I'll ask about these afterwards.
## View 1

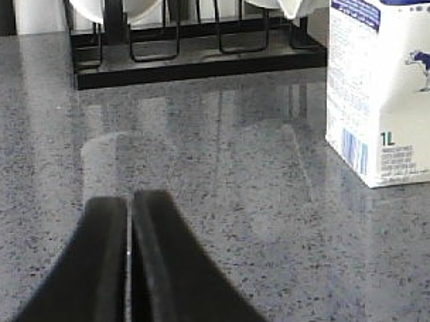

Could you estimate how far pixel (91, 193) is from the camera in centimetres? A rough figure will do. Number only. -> 41
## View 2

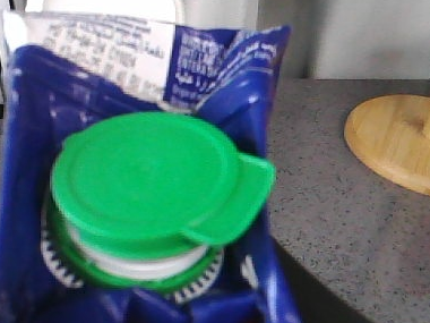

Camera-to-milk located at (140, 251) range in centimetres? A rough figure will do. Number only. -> 8
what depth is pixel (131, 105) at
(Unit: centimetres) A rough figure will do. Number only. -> 10
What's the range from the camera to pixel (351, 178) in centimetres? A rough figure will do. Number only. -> 42
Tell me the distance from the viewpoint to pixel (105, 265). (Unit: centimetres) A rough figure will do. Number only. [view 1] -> 9
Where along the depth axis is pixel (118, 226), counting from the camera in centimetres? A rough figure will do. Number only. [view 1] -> 10
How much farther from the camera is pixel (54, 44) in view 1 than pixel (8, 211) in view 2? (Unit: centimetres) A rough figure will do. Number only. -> 61
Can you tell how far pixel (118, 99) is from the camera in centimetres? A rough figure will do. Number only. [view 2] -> 10
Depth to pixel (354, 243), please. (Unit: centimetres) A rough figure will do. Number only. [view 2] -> 36
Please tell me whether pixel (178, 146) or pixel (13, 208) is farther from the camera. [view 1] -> pixel (178, 146)
